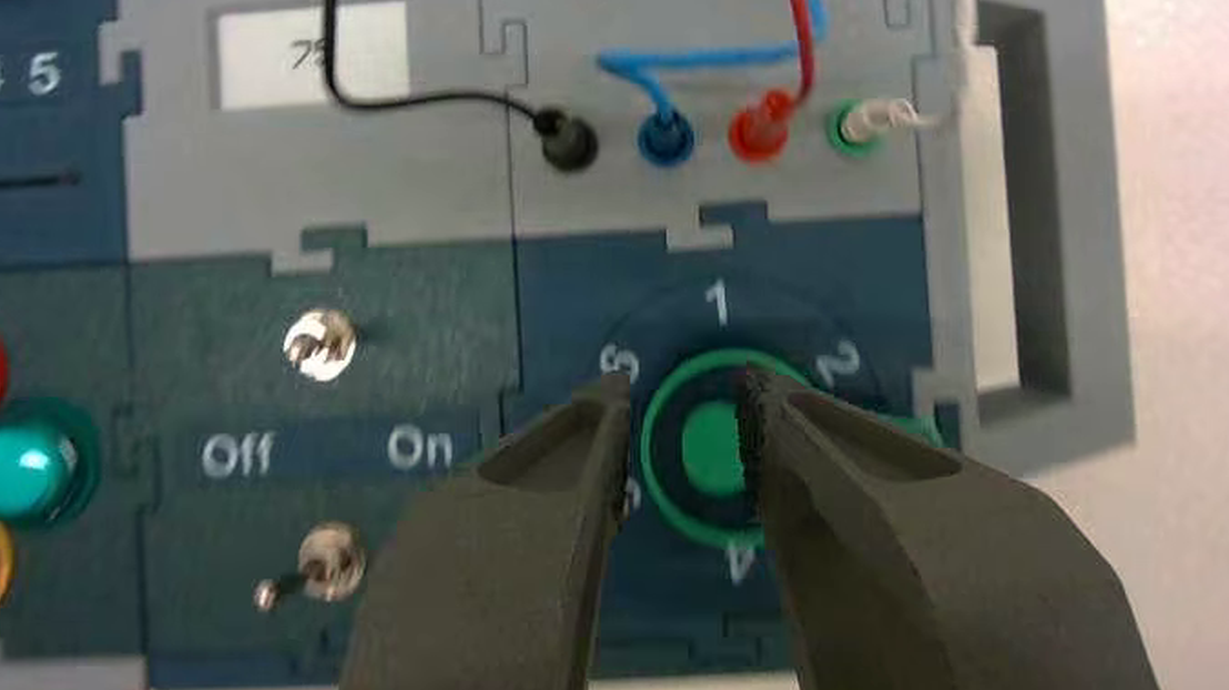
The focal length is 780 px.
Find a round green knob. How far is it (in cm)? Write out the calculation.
Location: (19, 476)
Endpoints: (12, 519), (31, 421)
Size in the image = √((31 − 12)² + (519 − 421)²) = 100 px
True size ≈ 2.5 cm
Depth = focal length × true size / size in the image = 780 × 2.5 / 100 = 19.5 cm
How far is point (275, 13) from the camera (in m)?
0.20
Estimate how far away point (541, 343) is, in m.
0.20
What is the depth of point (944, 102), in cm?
19.3
